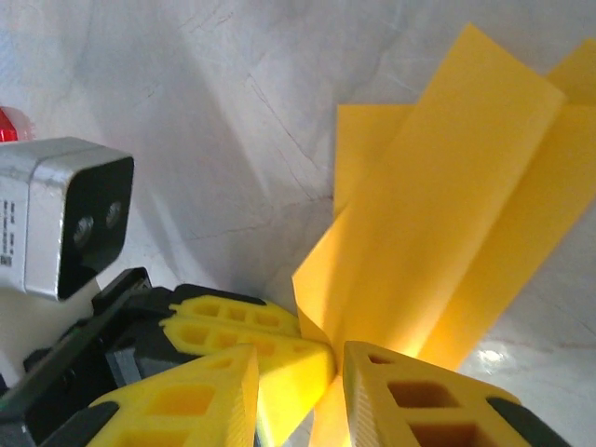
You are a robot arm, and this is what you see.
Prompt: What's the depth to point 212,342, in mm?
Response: 127mm

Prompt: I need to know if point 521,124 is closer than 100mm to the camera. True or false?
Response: true

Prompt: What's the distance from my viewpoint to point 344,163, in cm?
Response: 11.9cm

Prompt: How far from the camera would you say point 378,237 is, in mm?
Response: 114mm

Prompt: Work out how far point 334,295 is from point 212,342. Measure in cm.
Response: 4.6cm

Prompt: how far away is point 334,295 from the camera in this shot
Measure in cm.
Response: 13.0cm

